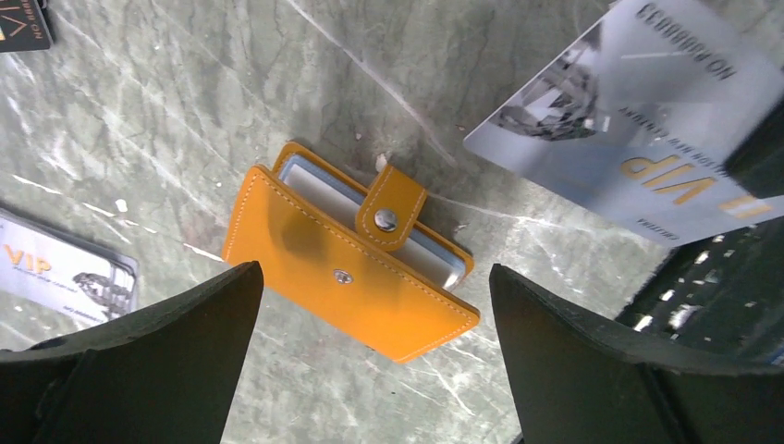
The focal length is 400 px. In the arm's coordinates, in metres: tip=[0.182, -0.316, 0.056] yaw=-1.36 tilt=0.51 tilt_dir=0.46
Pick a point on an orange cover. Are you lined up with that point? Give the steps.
Orange cover: at (401, 314)
Going straight down, the gripper lands at: (375, 270)
Error right in the picture ≈ 0.010 m
Error up in the picture ≈ -0.024 m
Picture right, in the arm's axes = (cos(yaw), sin(yaw)) = (cos(-1.36), sin(-1.36)) = (0.209, -0.978)
Picture up, in the arm's axes = (-sin(yaw), cos(yaw)) = (0.978, 0.209)
Move = error right · picture right + error up · picture up = 0.010 · (0.209, -0.978) + (-0.024) · (0.978, 0.209) = (-0.021, -0.015) m
Goal = tip + move = (0.182, -0.316) + (-0.021, -0.015) = (0.161, -0.331) m
Distance to move = √((-0.021)² + (-0.015)²) = 0.026 m
Lined up (within 0.02 m)? 0.026 ≥ 0.02, so no
